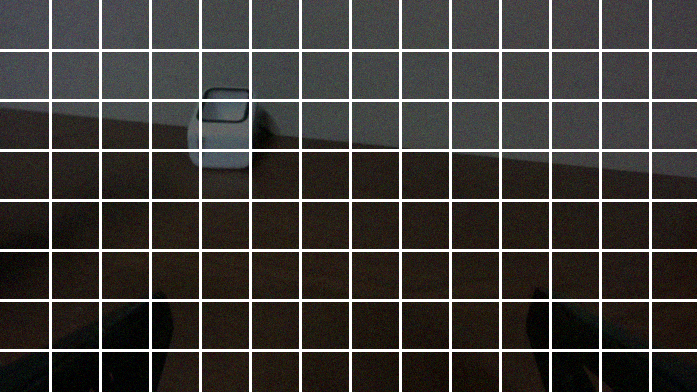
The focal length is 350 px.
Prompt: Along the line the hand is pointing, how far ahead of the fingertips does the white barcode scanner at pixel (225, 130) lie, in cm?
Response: 39.2 centimeters

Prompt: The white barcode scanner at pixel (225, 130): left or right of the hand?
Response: Left

